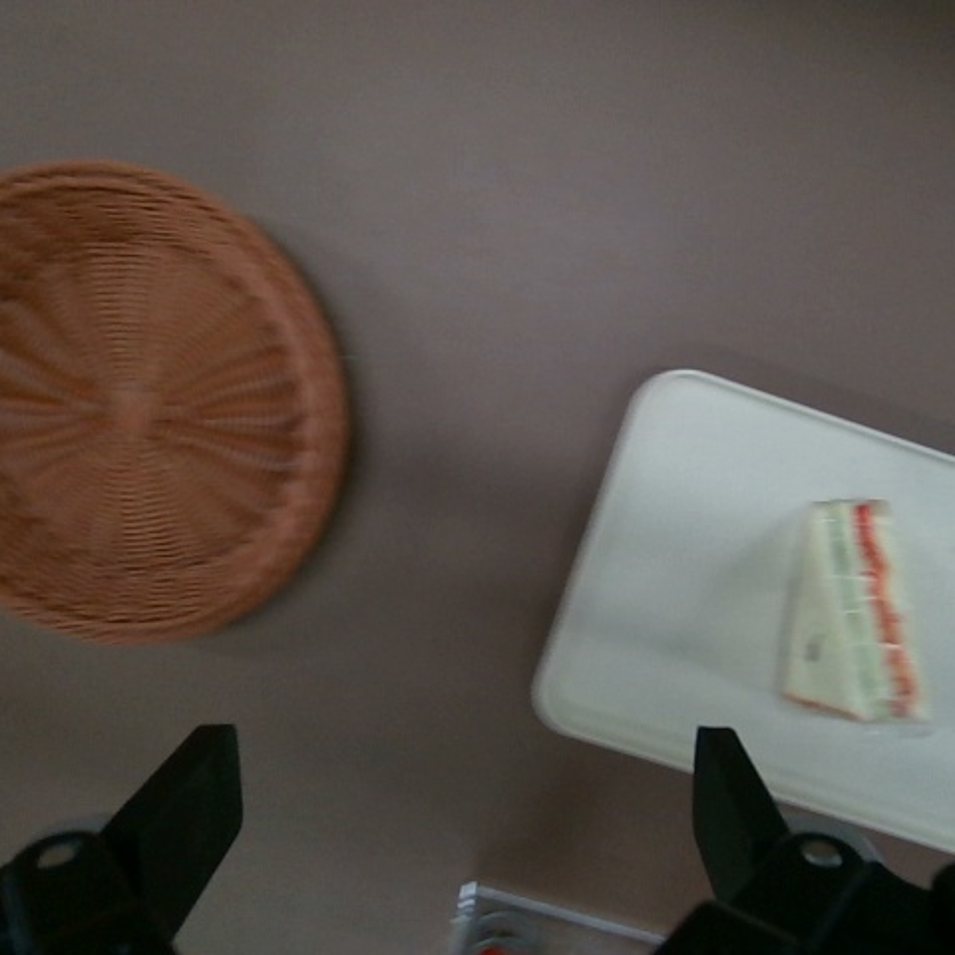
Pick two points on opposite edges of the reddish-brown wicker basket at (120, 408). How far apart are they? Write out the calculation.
Real size ~ 28.7 cm
Edges: (118, 166), (118, 639)
Size in pixels = 639 - 166 = 473 px
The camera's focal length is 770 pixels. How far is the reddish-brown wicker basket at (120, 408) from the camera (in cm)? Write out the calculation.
Depth = focal length * real size / size in pixels = 770 * 28.7 / 473 = 46.7 cm
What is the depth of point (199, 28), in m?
0.470
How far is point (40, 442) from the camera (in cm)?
51.1
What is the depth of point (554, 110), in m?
0.474
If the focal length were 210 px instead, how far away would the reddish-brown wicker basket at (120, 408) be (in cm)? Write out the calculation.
Depth = focal length * real size / size in pixels = 210 * 28.7 / 473 = 12.7 cm
